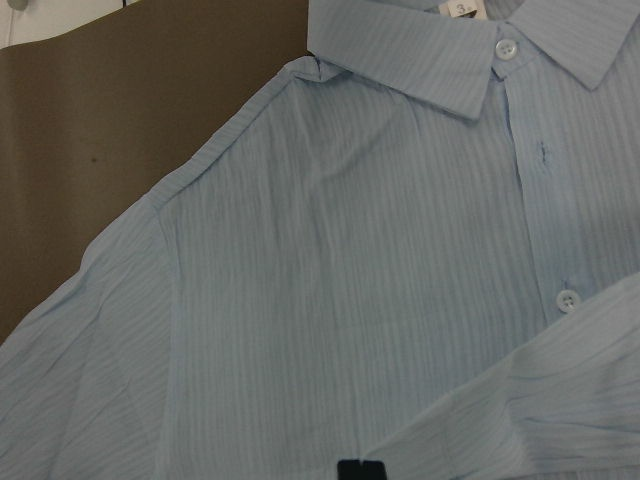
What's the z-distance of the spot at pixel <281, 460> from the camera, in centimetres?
Roughly 28.5 cm.
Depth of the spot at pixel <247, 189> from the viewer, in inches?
Roughly 12.4 in.
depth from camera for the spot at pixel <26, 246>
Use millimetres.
Roughly 370 mm.
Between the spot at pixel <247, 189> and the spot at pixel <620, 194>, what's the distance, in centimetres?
Roughly 22.1 cm.
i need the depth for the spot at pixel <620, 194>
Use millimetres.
Roughly 247 mm.
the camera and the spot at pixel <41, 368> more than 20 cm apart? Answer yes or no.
Yes.
